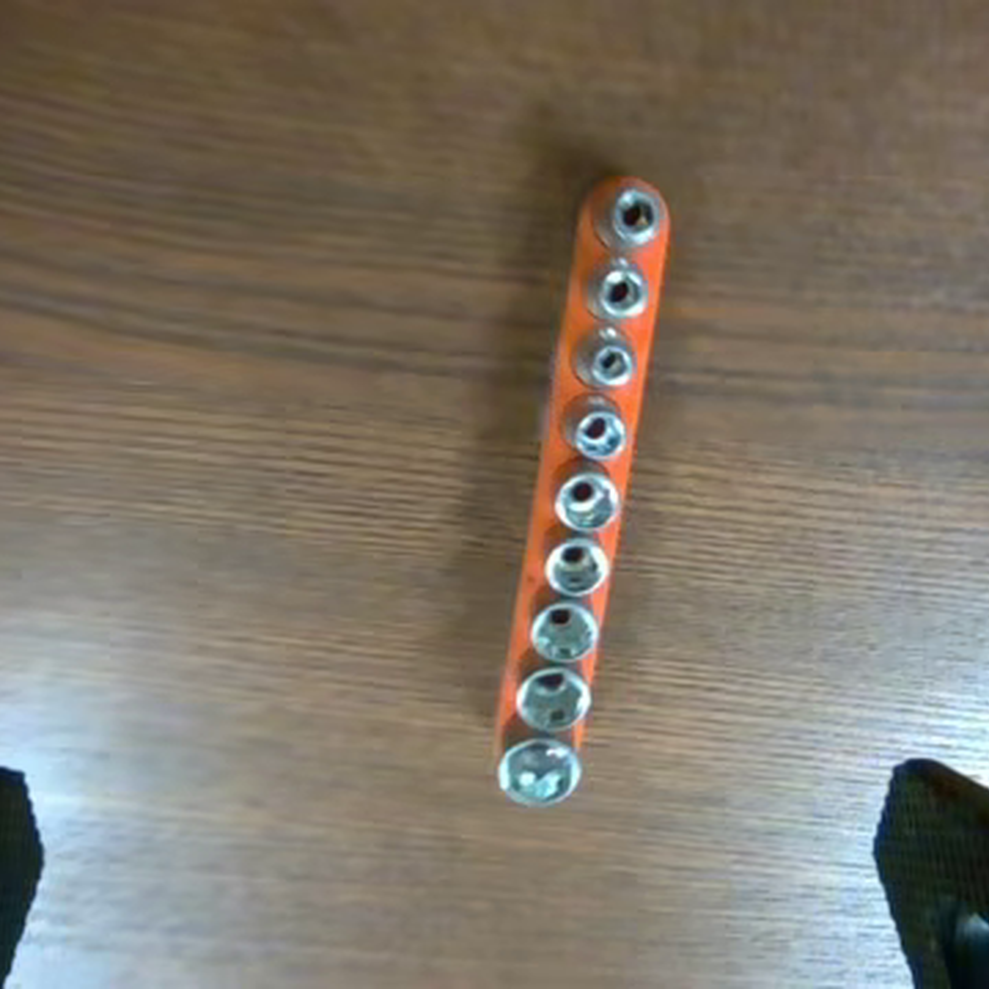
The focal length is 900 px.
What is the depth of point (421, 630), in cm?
19.2
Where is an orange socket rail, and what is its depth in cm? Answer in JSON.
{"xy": [592, 399], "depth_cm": 16.2}
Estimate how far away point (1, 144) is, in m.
0.170
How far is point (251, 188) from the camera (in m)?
0.170
